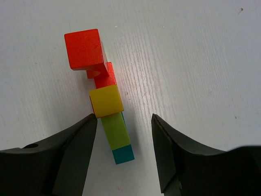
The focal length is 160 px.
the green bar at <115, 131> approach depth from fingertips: 0.3 inches
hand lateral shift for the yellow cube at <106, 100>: Left by 0.6 inches
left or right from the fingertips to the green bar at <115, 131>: Left
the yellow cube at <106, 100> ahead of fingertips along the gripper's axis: 0.2 inches
